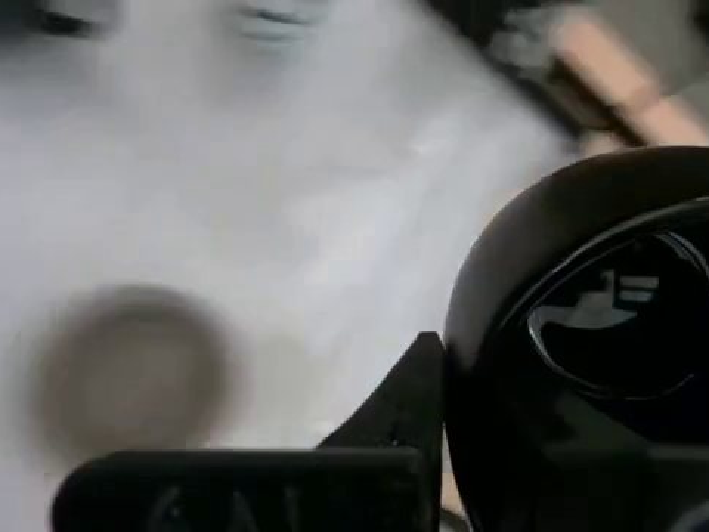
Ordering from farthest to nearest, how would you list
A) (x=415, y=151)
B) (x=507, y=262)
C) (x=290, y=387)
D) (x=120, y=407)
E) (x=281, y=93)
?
1. (x=415, y=151)
2. (x=281, y=93)
3. (x=290, y=387)
4. (x=120, y=407)
5. (x=507, y=262)

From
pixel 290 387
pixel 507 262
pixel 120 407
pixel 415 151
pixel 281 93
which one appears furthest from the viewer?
pixel 415 151

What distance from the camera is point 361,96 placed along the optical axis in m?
0.434

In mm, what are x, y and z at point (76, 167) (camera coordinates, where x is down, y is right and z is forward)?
(-67, -187, 342)

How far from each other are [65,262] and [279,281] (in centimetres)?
13.9

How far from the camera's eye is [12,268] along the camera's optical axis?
317mm

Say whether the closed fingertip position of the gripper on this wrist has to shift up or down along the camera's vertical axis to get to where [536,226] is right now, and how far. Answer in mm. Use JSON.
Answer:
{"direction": "up", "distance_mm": 26}

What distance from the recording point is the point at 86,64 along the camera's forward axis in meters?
0.357

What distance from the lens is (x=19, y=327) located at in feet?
1.025

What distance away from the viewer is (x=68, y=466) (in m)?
0.306

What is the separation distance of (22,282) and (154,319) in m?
0.078

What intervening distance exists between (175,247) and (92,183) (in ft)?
0.221

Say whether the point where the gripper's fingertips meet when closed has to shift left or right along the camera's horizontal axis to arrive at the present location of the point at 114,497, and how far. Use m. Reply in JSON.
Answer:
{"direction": "left", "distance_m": 0.039}

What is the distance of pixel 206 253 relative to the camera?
360mm

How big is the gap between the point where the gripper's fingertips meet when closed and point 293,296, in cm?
27.7

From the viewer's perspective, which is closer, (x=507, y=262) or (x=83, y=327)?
(x=507, y=262)

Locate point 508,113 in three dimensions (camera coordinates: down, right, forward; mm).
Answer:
(-163, 165, 496)

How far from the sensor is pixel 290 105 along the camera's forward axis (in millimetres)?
408

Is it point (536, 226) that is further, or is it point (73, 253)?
point (73, 253)

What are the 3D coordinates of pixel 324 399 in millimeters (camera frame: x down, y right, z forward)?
(102, -22, 367)

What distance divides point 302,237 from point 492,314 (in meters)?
0.317

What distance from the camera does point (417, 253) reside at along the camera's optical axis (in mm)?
422

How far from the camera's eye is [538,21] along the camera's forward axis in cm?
50.0

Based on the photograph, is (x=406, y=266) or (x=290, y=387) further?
(x=406, y=266)

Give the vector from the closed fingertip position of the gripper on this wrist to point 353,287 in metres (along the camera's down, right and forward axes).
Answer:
(-0.002, -0.021, 0.287)

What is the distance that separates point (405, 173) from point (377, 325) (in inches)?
5.59

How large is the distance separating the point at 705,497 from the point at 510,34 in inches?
20.87
